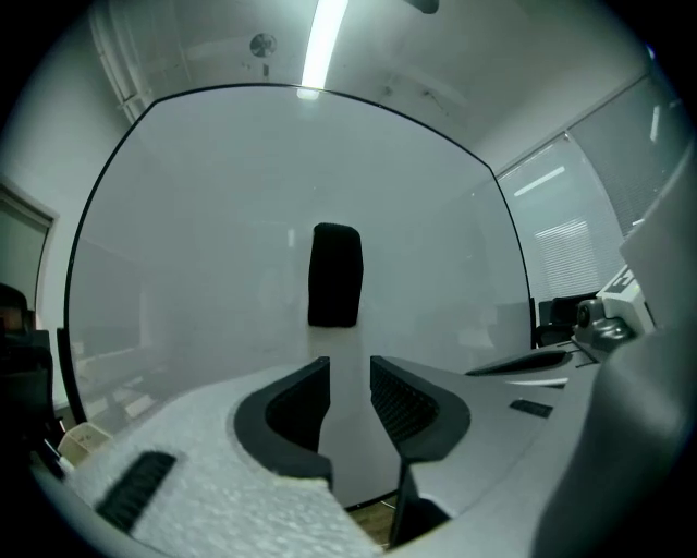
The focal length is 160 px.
Q1. how about the spot at pixel (338, 149), is it farther than 5 inches from the camera
A1. yes

Q2. farther from camera: the spot at pixel (415, 199) or the spot at pixel (263, 159)?
A2. When the spot at pixel (415, 199) and the spot at pixel (263, 159) are compared by camera distance, the farther is the spot at pixel (415, 199).

Q3. Report the depth value at the spot at pixel (278, 202).
A3. The spot at pixel (278, 202) appears at a camera distance of 7.3 inches.

Q4. Find which of the spot at pixel (249, 315) and the spot at pixel (447, 220) lies farther from the camera.
A4. Of the spot at pixel (249, 315) and the spot at pixel (447, 220), the one with the larger depth is the spot at pixel (447, 220).

Q5. is the spot at pixel (425, 187) closer than 6 inches to the camera
A5. no

